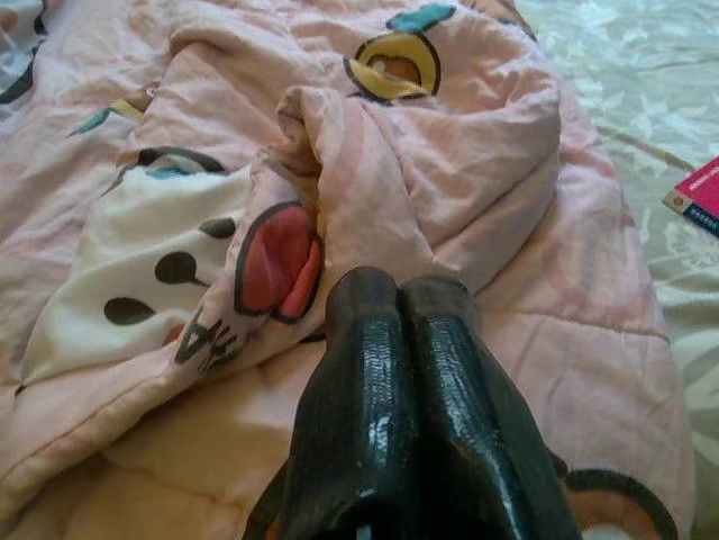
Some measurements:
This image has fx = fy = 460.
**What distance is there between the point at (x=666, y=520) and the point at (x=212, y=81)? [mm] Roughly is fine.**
366 mm.

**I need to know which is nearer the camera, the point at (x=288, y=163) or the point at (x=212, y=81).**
The point at (x=288, y=163).

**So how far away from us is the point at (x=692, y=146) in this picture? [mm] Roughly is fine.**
377 mm.

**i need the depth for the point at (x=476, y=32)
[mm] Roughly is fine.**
318 mm.

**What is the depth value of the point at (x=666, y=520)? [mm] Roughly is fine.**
215 mm.

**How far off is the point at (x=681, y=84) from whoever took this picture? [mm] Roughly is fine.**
435 mm.

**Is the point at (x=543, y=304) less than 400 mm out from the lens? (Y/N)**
Y.

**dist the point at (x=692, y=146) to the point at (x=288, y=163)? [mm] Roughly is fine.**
352 mm.

